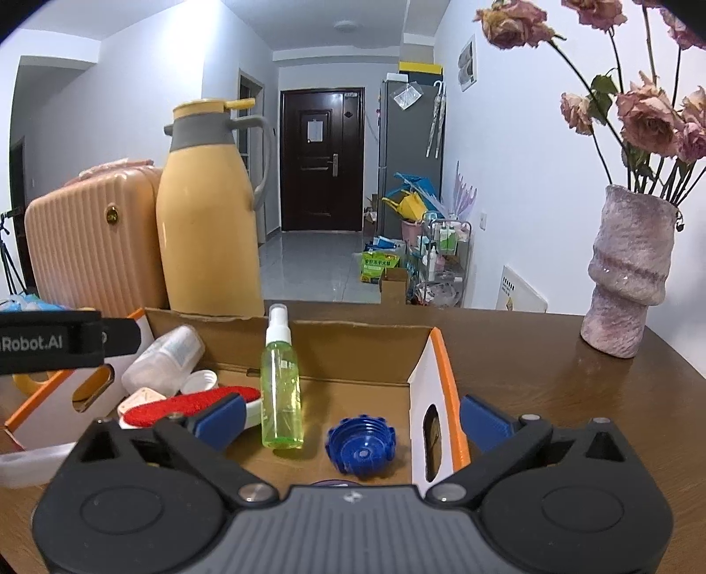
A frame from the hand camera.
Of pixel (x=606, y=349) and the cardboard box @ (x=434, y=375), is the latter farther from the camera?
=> No
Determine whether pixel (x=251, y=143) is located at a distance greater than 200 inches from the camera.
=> No
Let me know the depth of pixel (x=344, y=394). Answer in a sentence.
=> Pixel (x=344, y=394) appears at a camera distance of 31.7 centimeters.
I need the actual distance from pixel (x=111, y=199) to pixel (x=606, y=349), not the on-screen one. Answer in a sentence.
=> Going straight from pixel (x=111, y=199) to pixel (x=606, y=349) covers 72.3 centimeters.
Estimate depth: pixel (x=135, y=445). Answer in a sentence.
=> The range from the camera to pixel (x=135, y=445) is 7.0 centimeters.
